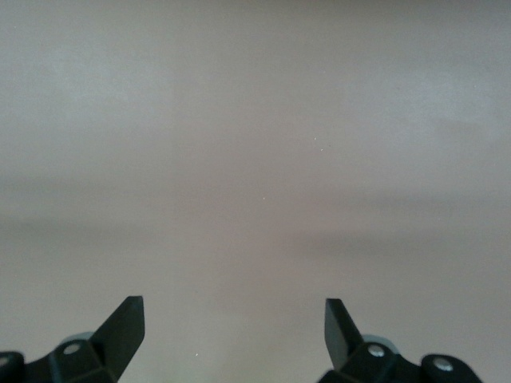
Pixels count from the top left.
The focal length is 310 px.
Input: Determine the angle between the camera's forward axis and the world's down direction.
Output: 11 degrees
